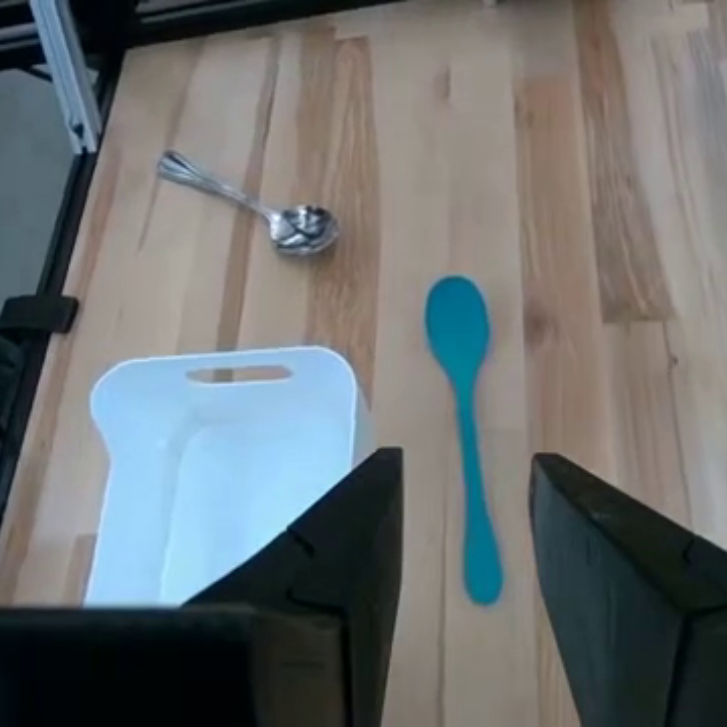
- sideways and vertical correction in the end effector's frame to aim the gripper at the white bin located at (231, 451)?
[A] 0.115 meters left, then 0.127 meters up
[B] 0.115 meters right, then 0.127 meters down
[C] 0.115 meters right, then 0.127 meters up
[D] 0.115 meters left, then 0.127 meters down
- D
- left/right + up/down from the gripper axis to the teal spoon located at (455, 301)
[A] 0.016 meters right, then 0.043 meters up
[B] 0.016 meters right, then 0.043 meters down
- B
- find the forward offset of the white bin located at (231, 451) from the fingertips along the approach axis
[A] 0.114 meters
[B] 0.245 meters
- B
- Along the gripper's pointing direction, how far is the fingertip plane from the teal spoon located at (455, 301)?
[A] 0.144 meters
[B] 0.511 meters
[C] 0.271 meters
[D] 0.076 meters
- C
